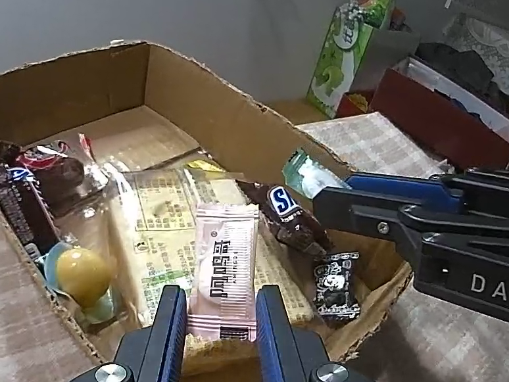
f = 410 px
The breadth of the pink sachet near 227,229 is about 19 mm.
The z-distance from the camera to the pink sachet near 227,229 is 135 mm.
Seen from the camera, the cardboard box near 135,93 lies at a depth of 325 mm.
